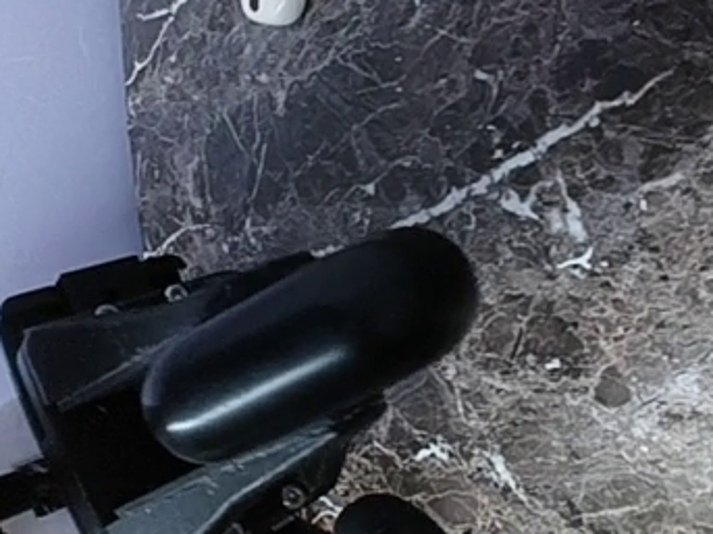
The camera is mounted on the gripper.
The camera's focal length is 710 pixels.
Q1. the depth at the point at column 626, row 424? Reply in plain English.
A1. The camera sees the point at column 626, row 424 at a depth of 10.0 inches.

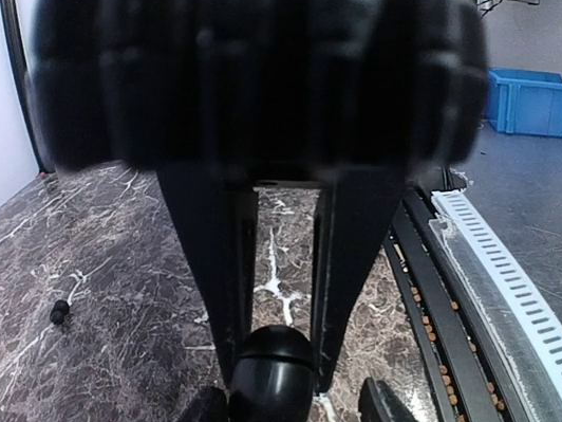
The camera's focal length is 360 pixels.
Q2. the depth at the point at column 436, row 313? Reply in plain English.
A2. The camera sees the point at column 436, row 313 at a depth of 10.6 inches.

